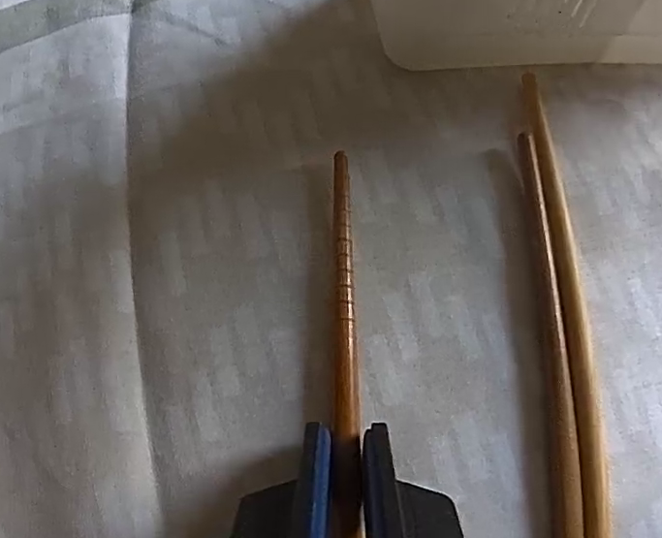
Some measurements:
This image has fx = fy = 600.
The red-ended chopstick @ (346, 283) has a depth from the camera of 14 cm.
The nearer to the camera, of the spot at pixel (297, 116) and the spot at pixel (566, 335), is the spot at pixel (566, 335).
From where the picture was taken, the spot at pixel (464, 264) is about 14 cm away.
The range from the camera to the spot at pixel (42, 462) is 12 cm.
The range from the camera to the spot at pixel (493, 42) is 15 cm.
